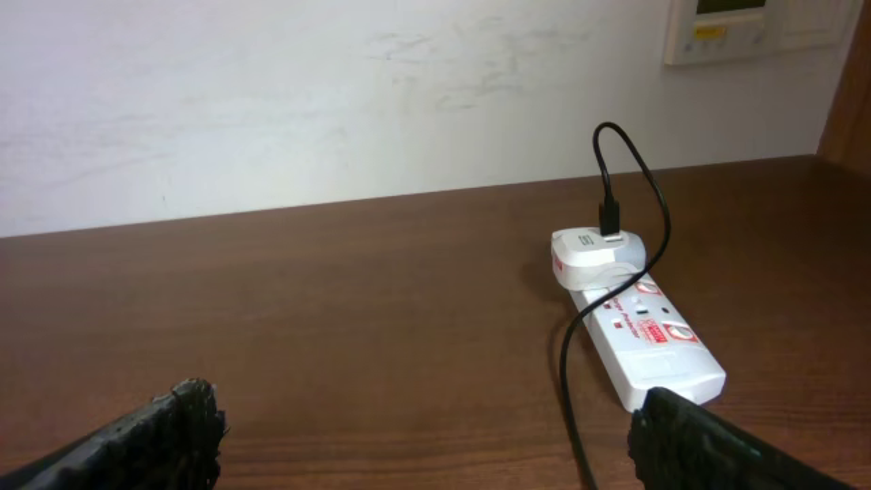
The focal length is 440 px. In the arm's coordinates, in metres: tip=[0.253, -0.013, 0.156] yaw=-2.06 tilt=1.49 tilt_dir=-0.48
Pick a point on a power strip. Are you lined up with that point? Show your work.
Power strip: at (655, 354)
Spot straight below the gripper: below the image
Error right in the image ~ 0.132 m
Error up in the image ~ 0.151 m
Image right, in the arm's axes = (cos(yaw), sin(yaw)) = (cos(-2.06), sin(-2.06)) = (-0.470, -0.883)
Image up, in the arm's axes = (-sin(yaw), cos(yaw)) = (0.883, -0.470)
Move = error right * image right + error up * image up = 0.132 * (-0.470, -0.883) + 0.151 * (0.883, -0.470) = (0.071, -0.188) m
Target = tip + move = (0.253, -0.013) + (0.071, -0.188) = (0.324, -0.201) m
Length of the move = sqrt(0.071**2 + (-0.188)**2) = 0.201 m
Lined up (within 0.02 m)? 0.201 >= 0.02, so no
